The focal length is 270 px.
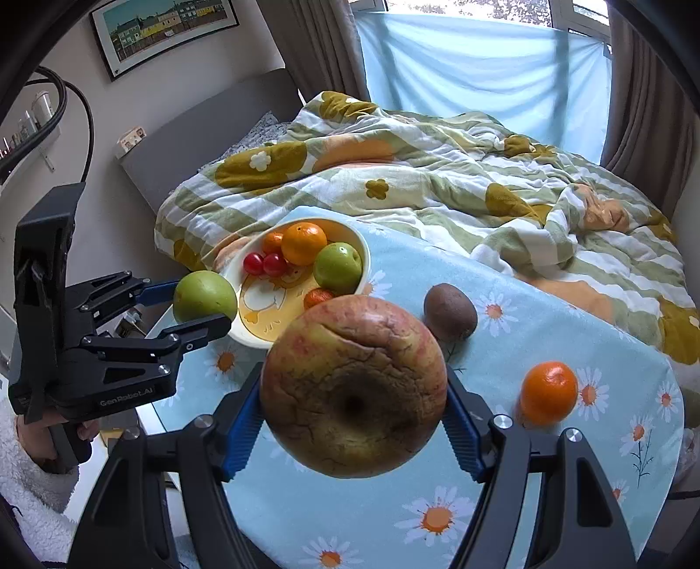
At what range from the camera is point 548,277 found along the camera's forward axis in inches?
17.66

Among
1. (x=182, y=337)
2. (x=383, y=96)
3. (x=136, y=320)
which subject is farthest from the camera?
(x=383, y=96)

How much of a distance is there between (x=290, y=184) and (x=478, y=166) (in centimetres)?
57.0

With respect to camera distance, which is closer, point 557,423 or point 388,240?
point 557,423

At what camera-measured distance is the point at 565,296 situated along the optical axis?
38.8cm

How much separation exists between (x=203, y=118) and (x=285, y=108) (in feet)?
1.659

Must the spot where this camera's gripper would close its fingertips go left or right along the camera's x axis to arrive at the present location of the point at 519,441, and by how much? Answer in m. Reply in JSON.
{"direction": "right", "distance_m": 0.048}

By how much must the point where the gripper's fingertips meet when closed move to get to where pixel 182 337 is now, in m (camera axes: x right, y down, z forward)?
(-0.108, -0.012, 0.017)

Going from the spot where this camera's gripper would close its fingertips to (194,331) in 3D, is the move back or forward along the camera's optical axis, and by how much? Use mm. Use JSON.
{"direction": "forward", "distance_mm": 25}

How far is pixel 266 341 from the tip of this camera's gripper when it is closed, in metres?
0.170

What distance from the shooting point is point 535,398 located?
17.2 centimetres

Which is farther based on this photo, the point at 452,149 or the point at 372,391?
the point at 452,149

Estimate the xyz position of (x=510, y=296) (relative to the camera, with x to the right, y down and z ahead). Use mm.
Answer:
(180, -3, 266)

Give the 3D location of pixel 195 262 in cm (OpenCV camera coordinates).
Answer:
(-55.3, -12.8, 83.9)

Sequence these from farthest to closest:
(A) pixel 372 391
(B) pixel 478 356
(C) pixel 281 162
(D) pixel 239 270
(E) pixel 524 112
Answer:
1. (E) pixel 524 112
2. (C) pixel 281 162
3. (D) pixel 239 270
4. (B) pixel 478 356
5. (A) pixel 372 391

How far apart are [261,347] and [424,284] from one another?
19.1cm

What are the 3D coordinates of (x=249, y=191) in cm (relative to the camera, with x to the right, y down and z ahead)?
(-34.6, -36.8, 82.1)

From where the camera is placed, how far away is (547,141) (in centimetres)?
89.0

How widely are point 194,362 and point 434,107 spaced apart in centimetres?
152.8

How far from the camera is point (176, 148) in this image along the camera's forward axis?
86.7 centimetres

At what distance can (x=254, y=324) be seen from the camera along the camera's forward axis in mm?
311

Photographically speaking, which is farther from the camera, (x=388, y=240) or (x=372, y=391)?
(x=388, y=240)

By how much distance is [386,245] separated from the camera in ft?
1.147

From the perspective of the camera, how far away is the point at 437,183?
0.642 meters

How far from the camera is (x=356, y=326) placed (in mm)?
82

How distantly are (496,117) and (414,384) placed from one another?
1.471 m

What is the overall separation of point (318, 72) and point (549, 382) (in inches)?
62.54
